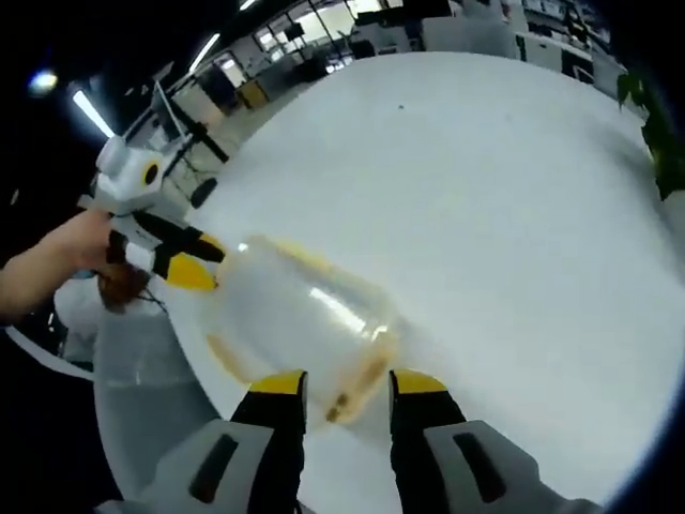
(1) Guess how far the surface at (326, 132) is from the lens.
Options: 628 millimeters | 959 millimeters | 1466 millimeters | 411 millimeters
Solution: 411 millimeters
(2) Guess how far the surface at (345, 450) is from the lens.
Options: 157 millimeters | 515 millimeters | 284 millimeters | 87 millimeters
Solution: 157 millimeters
(3) Guess how far the surface at (410, 383) is from the lens.
Options: 294 millimeters | 51 millimeters | 164 millimeters | 91 millimeters
Solution: 91 millimeters
(4) Guess how far the surface at (245, 104) is from the lens.
Options: 14310 millimeters | 1765 millimeters | 7123 millimeters | 3545 millimeters
Solution: 3545 millimeters
(5) Guess how far the surface at (405, 216) is from the lens.
Options: 416 millimeters | 707 millimeters | 245 millimeters | 1203 millimeters
Solution: 245 millimeters
